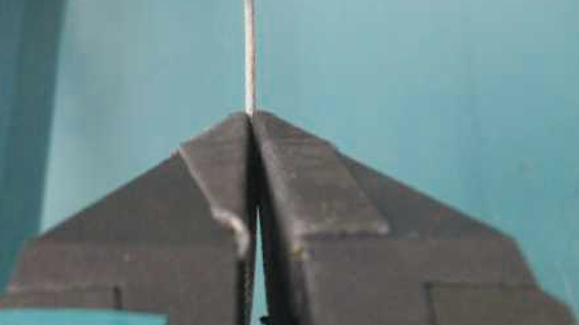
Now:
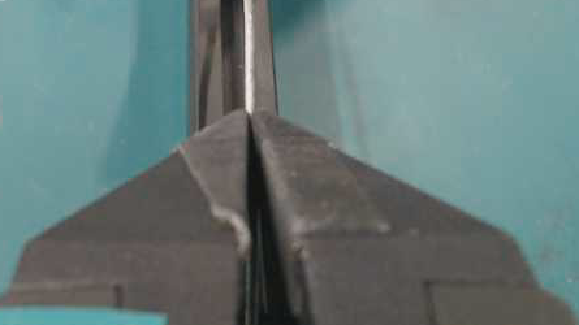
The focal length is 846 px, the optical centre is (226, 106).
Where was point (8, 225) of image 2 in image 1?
out of view
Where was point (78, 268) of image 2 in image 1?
on the gripper
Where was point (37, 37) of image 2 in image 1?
out of view
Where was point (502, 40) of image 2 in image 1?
out of view
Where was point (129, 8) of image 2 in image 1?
out of view
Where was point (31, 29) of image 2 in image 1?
out of view
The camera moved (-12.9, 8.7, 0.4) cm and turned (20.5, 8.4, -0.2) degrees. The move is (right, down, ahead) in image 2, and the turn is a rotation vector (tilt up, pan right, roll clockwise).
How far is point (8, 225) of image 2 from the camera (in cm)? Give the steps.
Match in image 1: out of view, so can't triangulate
Depth by eye ≈ 21.0 cm
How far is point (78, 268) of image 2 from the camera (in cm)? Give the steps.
Match in image 1: it moves with the camera, so can't triangulate
Depth by eye ≈ 8.0 cm
